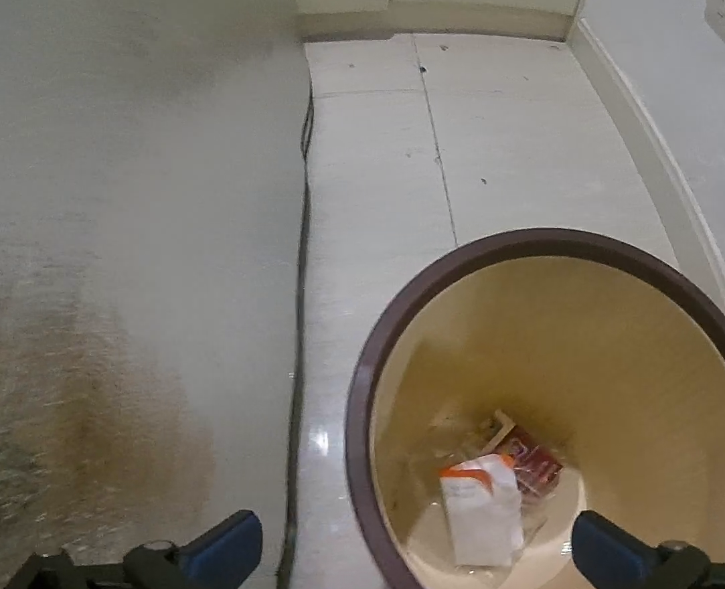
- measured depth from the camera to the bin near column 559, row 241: 274 millimeters
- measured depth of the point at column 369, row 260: 588 millimeters
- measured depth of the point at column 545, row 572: 352 millimeters
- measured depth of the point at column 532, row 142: 692 millimeters
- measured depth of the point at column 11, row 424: 123 millimeters
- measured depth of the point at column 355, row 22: 824 millimeters
